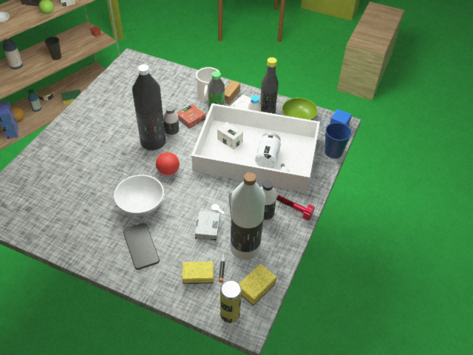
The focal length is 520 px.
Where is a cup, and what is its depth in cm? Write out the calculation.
Pixel: (335, 145)
Edges: (337, 158), (338, 123)
Span in the image = √((338 − 337)² + (158 − 123)²) = 35 px
Actual span ≈ 11.7 cm
Distance from the camera = focal length × actual span ÷ span in the image = 520 × 11.7 ÷ 35 = 173.8 cm
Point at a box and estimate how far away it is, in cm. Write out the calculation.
Pixel: (230, 135)
Edges: (219, 128), (241, 142)
Span in the image = √((241 − 219)² + (142 − 128)²) = 26 px
Actual span ≈ 8.8 cm
Distance from the camera = focal length × actual span ÷ span in the image = 520 × 8.8 ÷ 26 = 176.0 cm
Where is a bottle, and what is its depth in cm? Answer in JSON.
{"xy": [171, 122], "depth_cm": 176.9}
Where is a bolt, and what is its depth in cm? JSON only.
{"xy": [298, 207], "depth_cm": 159.4}
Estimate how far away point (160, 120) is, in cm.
170.4
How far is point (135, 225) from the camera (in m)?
1.564
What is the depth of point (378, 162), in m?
2.684
